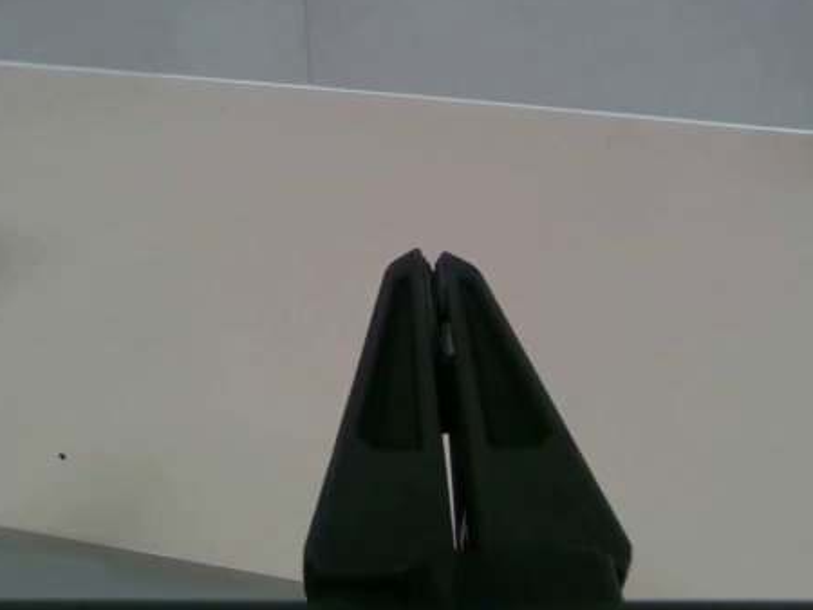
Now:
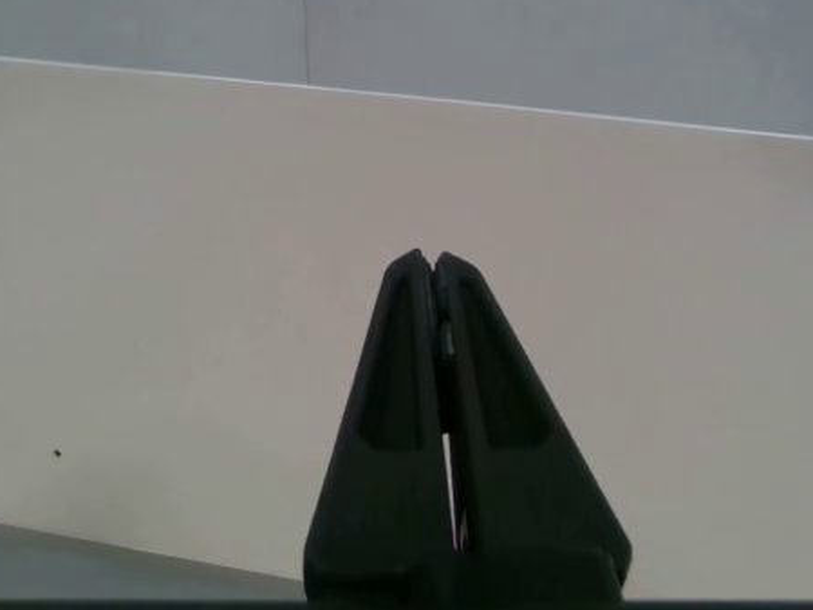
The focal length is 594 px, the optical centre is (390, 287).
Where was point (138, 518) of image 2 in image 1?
[140, 519]
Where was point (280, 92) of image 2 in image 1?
[282, 94]
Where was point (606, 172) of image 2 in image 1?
[608, 170]
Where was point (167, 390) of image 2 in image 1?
[169, 392]
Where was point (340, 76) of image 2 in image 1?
[342, 77]
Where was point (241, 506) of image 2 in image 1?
[242, 507]
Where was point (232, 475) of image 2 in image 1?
[233, 476]
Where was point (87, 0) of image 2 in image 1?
[90, 4]
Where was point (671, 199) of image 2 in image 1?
[674, 196]
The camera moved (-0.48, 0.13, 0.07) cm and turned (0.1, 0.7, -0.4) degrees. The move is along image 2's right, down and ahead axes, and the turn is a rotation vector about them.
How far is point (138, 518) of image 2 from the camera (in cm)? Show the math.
In image 1: (140, 519)
Lens distortion: small
With the camera's turn undone = (140, 519) rotated by (-0.1, -0.7, 0.4) degrees = (130, 520)
Shift in x = 130 − 138 = -8 px, too small to triangulate
Estimated depth ≈ 30.9 cm
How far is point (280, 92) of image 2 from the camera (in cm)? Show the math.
In image 1: (282, 94)
Lens distortion: small
With the camera's turn undone = (282, 94) rotated by (-0.1, -0.7, 0.4) degrees = (276, 94)
Shift in x = 276 − 280 = -4 px, too small to triangulate
Estimated depth ≈ 63.0 cm
